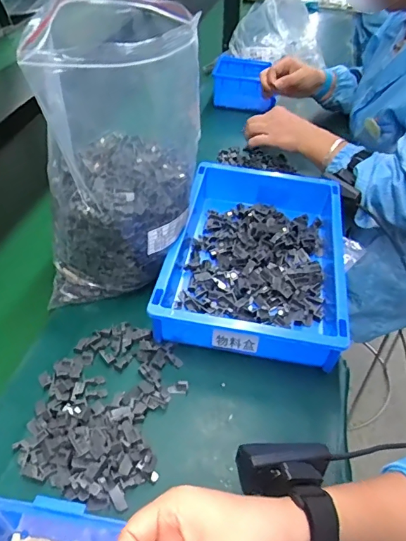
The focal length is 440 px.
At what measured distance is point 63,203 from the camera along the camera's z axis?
18.94 inches

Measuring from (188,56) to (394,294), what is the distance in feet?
1.96

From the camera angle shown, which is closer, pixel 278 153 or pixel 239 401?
pixel 239 401

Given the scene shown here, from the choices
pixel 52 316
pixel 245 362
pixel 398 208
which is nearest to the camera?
pixel 245 362

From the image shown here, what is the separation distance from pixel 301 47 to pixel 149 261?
2.657ft

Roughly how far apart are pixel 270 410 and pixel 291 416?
0.92 inches

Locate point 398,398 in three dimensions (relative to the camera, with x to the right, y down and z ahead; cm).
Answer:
(58.6, 38.6, 130.5)

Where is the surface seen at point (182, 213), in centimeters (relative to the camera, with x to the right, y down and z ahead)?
(-2.4, -6.7, 52.6)

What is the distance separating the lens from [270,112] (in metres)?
0.75

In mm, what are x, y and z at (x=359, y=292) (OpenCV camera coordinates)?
(302, 43, 848)

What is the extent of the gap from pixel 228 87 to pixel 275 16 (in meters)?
0.22

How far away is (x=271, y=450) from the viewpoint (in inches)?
13.30

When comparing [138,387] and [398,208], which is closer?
[138,387]

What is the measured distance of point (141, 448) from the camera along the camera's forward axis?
411 millimetres

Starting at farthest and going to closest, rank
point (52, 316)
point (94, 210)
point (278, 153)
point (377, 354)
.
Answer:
point (377, 354), point (278, 153), point (52, 316), point (94, 210)

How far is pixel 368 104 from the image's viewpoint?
30.12 inches

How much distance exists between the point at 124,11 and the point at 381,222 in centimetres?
45.8

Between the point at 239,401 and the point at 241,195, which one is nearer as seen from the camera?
the point at 239,401

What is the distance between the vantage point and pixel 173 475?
1.316ft

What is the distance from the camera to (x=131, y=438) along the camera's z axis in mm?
417

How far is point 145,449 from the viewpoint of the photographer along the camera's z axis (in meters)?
0.41

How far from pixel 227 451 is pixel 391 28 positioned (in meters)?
0.77

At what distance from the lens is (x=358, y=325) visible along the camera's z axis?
895 mm
